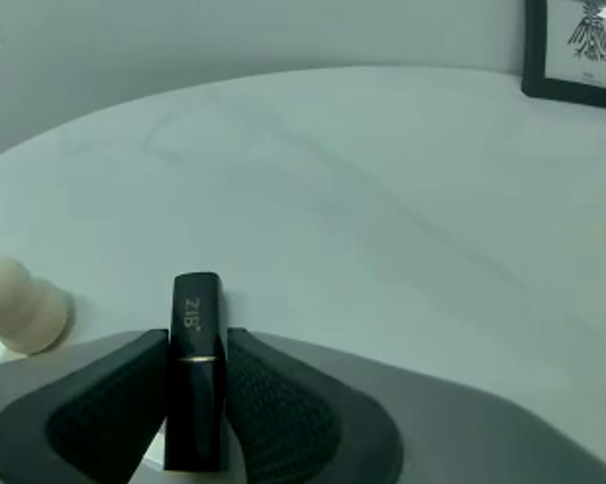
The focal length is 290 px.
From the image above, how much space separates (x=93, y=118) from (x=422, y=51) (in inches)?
14.19

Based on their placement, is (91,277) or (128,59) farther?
(128,59)

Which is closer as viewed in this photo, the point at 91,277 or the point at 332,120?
the point at 91,277

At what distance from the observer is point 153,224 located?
0.535 ft

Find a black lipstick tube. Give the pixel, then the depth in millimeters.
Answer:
(195, 361), 107 millimeters

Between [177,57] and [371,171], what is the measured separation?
26.6 centimetres

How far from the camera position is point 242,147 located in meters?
0.206

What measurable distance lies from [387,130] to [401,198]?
68mm

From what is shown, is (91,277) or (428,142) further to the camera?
(428,142)

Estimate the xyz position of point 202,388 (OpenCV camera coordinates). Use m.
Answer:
(-0.034, 0.057, 0.105)

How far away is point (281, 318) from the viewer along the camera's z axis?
0.437ft

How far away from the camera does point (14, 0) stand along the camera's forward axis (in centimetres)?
19.2

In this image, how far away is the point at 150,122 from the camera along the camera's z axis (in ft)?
0.775

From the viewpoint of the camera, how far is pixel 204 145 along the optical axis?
20.9 cm

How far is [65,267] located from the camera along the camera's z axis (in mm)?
141

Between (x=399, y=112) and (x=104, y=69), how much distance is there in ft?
1.198

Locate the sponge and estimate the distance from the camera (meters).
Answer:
[18,302], 0.088 meters

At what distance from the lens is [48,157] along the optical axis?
21.2cm

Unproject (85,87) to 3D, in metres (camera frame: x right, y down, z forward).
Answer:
(-0.306, -0.226, 0.313)
